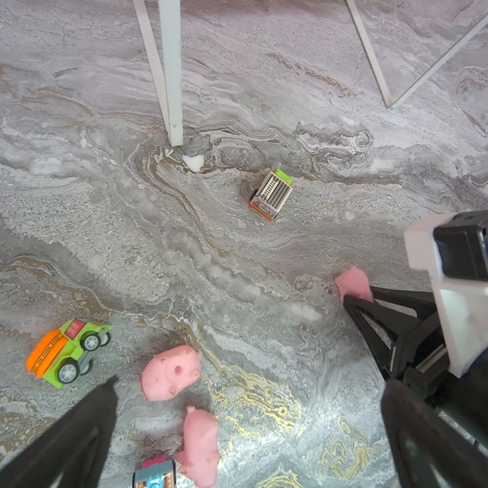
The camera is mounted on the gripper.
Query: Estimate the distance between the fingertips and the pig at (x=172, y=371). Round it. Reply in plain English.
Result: The distance from the fingertips to the pig at (x=172, y=371) is 5 in.
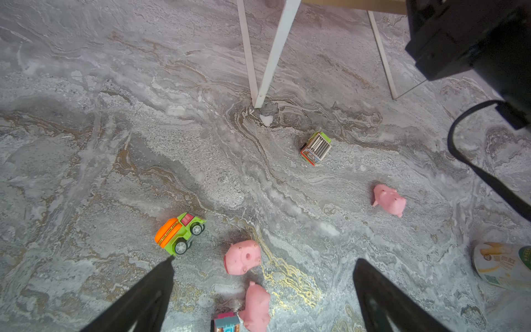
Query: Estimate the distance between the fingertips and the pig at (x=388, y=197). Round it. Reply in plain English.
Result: The distance from the fingertips to the pig at (x=388, y=197) is 10 in.
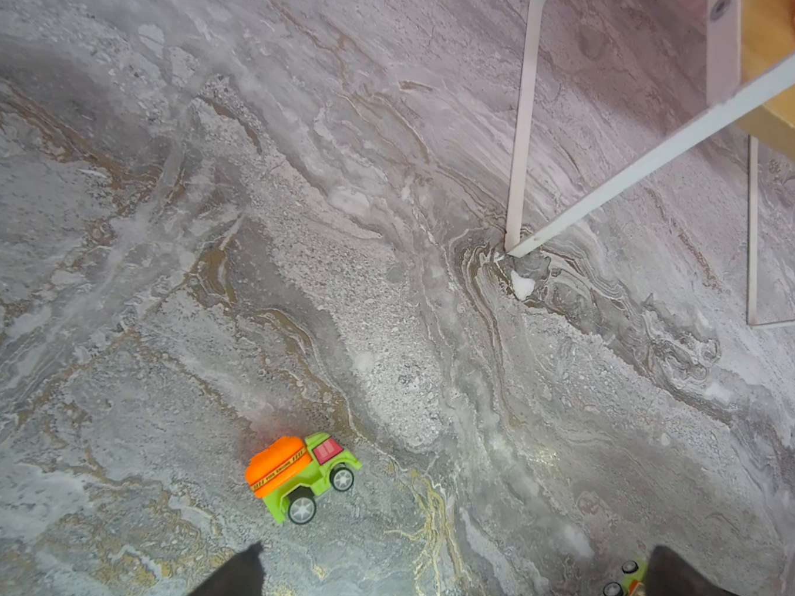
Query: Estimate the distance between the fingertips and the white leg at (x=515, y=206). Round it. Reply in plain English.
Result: The distance from the fingertips to the white leg at (x=515, y=206) is 10 in.
